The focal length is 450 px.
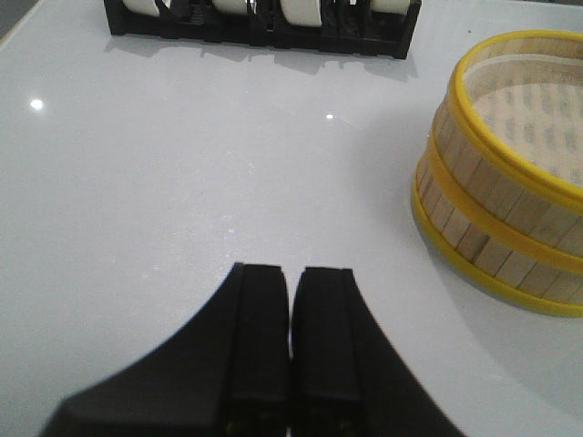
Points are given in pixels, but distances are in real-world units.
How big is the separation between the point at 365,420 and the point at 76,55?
60.3cm

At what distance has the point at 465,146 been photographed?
0.33 meters

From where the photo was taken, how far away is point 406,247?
396 millimetres

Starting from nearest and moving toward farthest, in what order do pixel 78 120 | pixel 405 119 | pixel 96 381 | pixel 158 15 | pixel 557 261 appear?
pixel 96 381
pixel 557 261
pixel 78 120
pixel 405 119
pixel 158 15

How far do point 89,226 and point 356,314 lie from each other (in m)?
0.34

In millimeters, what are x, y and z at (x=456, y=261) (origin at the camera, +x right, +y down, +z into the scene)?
(139, 53, 378)

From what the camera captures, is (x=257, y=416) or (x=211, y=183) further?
(x=211, y=183)

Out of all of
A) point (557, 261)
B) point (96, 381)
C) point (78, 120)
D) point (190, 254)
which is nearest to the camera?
point (96, 381)

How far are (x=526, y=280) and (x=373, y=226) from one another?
129mm

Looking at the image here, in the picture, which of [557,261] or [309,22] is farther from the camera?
[309,22]

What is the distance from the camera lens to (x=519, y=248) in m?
0.33

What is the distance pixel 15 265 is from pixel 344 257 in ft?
0.86

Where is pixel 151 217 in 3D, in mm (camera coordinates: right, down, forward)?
(-124, 17, 394)

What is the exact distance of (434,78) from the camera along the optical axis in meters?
0.59

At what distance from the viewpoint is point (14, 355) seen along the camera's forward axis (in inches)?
12.02

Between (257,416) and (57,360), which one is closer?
(257,416)

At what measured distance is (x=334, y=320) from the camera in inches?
3.66

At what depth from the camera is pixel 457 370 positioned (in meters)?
0.32

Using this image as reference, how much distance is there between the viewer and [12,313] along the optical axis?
326 millimetres

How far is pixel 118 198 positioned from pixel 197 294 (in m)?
0.12

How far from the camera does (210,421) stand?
63mm

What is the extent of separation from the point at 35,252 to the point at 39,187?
2.93 inches

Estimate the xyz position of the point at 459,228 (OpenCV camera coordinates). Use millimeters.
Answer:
(136, 25, 364)
